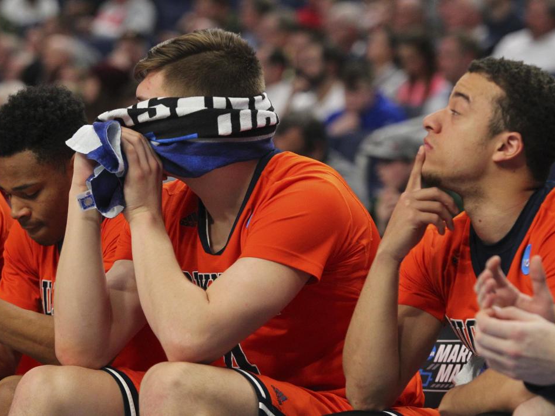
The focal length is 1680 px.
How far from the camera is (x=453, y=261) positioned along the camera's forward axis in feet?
16.7

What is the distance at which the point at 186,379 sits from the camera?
14.2 ft

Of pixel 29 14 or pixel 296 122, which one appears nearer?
pixel 296 122

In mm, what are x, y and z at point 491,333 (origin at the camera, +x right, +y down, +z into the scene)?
(459, 270, 3602)

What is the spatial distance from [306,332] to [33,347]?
0.95m

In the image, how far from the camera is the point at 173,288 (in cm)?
462

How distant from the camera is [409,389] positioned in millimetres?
5387

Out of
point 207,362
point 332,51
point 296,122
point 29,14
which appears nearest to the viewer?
point 207,362

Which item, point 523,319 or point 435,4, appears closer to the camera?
point 523,319

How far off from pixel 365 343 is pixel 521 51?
30.9 ft

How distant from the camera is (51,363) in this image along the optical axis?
18.1 feet

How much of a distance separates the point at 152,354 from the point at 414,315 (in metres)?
1.15

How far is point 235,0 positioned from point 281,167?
59.6 feet

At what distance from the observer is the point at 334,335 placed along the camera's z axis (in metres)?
5.27

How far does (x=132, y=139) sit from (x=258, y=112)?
0.40 meters

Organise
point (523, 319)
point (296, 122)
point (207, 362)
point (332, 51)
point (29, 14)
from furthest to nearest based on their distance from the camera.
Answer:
point (29, 14)
point (332, 51)
point (296, 122)
point (207, 362)
point (523, 319)

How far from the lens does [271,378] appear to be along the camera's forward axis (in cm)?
511

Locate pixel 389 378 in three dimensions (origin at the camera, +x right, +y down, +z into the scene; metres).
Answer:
(0.32, 0.50, 4.88)

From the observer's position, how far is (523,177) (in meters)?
4.84

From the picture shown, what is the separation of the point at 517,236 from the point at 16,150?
1902 mm

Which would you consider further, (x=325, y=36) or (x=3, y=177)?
(x=325, y=36)

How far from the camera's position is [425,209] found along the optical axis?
4825 millimetres

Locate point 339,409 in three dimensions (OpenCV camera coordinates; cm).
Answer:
(19, 61, 505)
